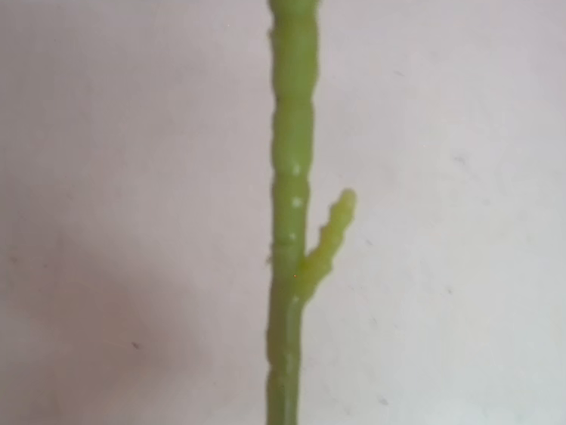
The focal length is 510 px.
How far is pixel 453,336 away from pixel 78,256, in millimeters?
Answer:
115
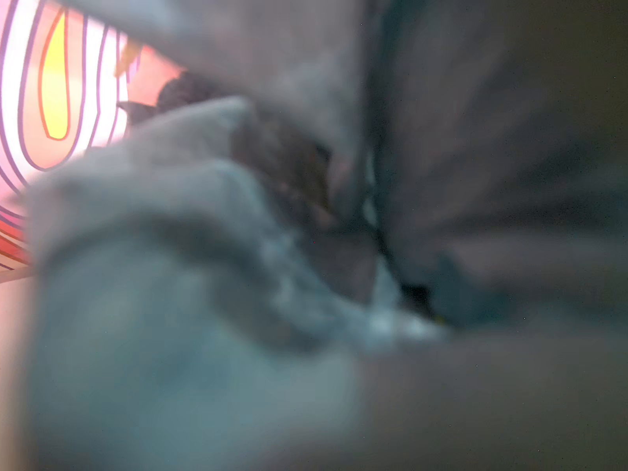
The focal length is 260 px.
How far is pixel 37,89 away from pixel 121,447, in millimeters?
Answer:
421
